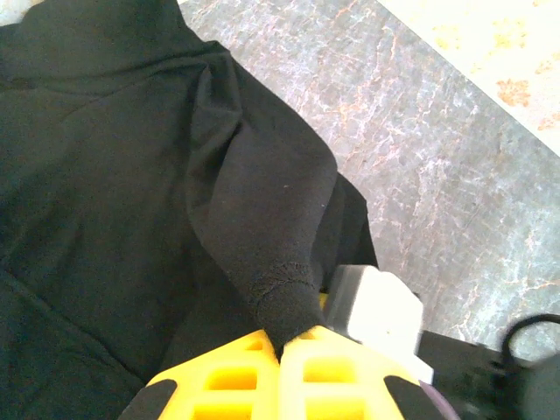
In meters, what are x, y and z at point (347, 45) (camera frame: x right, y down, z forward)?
(0.104, -0.239, 0.494)

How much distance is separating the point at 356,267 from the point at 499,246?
317 mm

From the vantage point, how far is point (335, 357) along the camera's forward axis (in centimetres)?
7.1

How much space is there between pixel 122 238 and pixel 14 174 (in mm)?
117

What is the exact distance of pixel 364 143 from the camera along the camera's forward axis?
0.434m

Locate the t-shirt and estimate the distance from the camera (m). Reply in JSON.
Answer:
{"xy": [132, 175], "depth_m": 0.347}

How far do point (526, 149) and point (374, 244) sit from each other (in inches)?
11.25

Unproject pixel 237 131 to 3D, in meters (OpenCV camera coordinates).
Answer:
(-0.039, -0.081, 0.353)

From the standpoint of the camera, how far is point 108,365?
29.1cm

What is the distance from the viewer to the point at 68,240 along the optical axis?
0.318m

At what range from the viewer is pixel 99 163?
1.128 feet

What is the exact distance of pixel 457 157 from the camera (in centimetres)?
45.2

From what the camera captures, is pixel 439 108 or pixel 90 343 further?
pixel 439 108

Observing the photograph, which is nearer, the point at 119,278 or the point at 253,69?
the point at 119,278

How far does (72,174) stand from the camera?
335mm

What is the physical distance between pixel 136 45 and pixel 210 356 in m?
0.400

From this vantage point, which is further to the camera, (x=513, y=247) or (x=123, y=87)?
(x=513, y=247)

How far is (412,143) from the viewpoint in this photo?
447 millimetres
